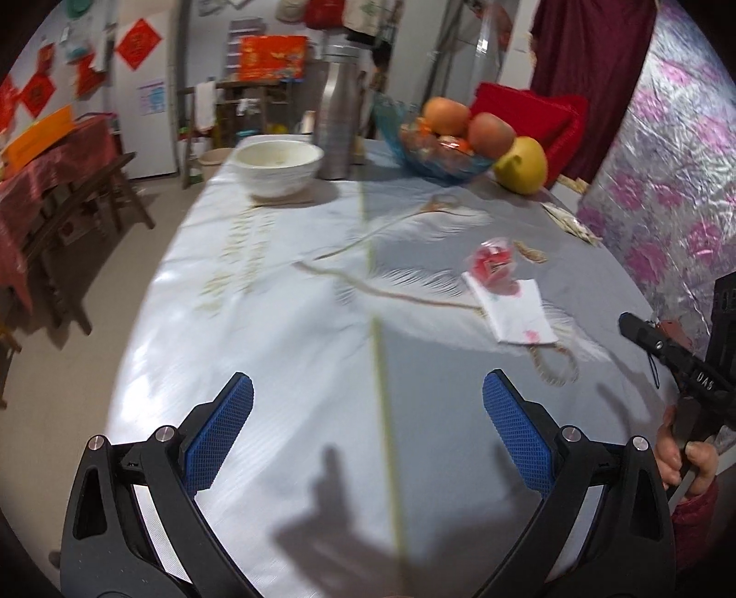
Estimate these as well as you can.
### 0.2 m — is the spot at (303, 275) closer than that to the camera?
No.

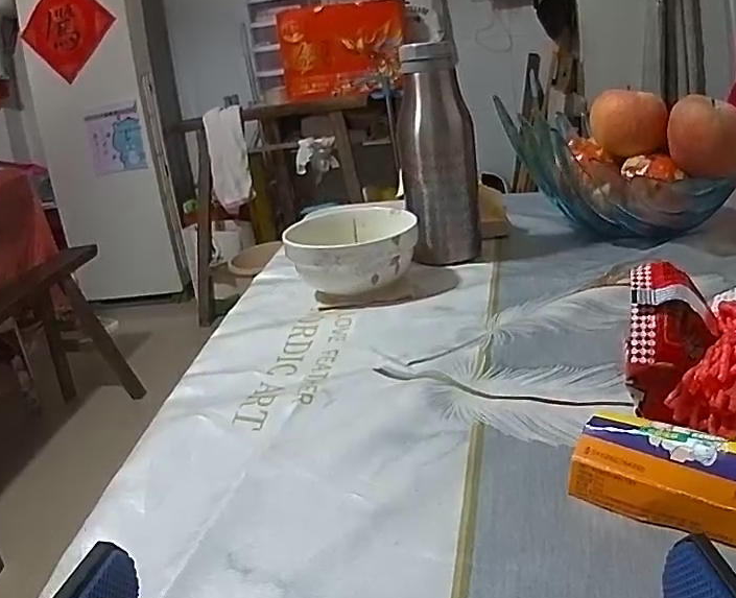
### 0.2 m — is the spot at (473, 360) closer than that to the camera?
No.

